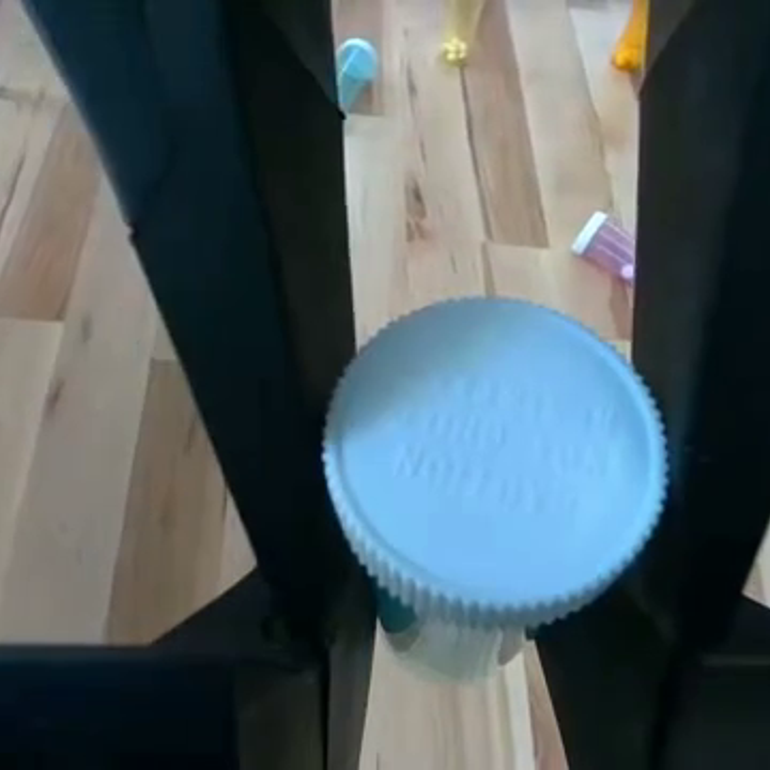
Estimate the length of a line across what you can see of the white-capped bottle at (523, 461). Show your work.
Real size ≈ 3.1 cm
Edges: (344, 537), (656, 406)
Apparent size = √((656 − 344)² + (537 − 406)²) = 338 px
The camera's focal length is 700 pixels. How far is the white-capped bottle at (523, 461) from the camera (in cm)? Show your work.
Distance from the camera = focal length × real size / apparent size = 700 × 3.1 / 338 = 6.4 cm
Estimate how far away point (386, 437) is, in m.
0.06
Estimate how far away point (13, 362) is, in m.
0.33
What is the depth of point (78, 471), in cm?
31.0
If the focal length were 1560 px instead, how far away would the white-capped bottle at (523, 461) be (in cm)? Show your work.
Distance from the camera = focal length × real size / apparent size = 1560 × 3.1 / 338 = 14.3 cm
